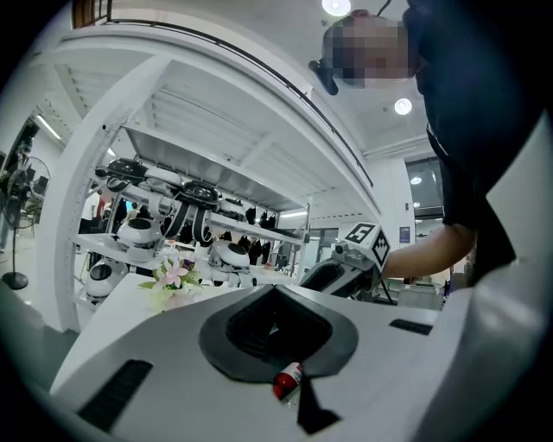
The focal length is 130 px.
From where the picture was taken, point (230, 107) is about 4.3 ft away.
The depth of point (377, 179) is 12.2 ft.
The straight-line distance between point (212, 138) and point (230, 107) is 2.6 ft.
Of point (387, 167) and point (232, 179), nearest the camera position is point (232, 179).
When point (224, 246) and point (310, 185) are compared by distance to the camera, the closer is point (224, 246).
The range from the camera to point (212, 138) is 6.4 ft.
